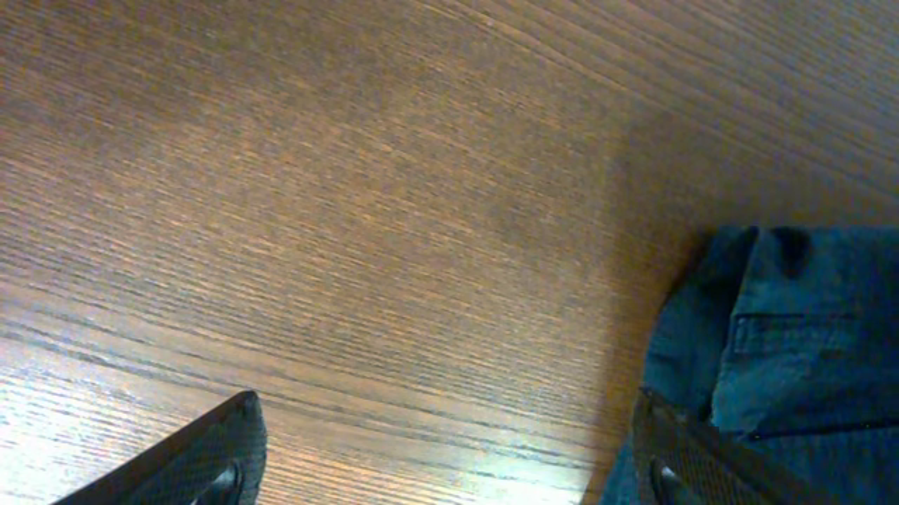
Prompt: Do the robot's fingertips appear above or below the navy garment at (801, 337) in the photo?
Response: below

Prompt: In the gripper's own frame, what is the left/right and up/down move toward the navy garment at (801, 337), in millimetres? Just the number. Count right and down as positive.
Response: [157, 50]

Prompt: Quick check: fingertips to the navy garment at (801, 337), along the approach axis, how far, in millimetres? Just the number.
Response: 94

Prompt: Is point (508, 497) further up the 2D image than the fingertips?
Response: no

